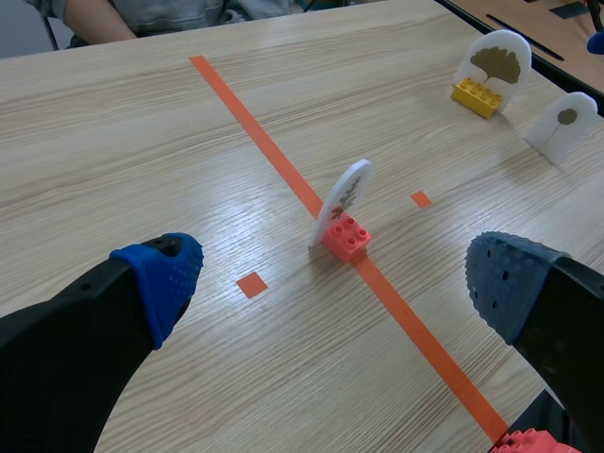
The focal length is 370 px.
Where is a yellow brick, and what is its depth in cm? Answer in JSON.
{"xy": [476, 95], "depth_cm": 52.8}
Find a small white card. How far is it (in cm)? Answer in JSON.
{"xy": [564, 122], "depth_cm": 47.4}
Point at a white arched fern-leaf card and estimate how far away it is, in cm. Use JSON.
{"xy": [343, 199], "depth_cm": 31.5}
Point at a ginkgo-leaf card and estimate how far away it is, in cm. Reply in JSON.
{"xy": [494, 59], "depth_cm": 51.3}
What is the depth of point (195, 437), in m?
0.249
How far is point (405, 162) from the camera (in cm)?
44.6
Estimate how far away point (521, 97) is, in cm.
58.6
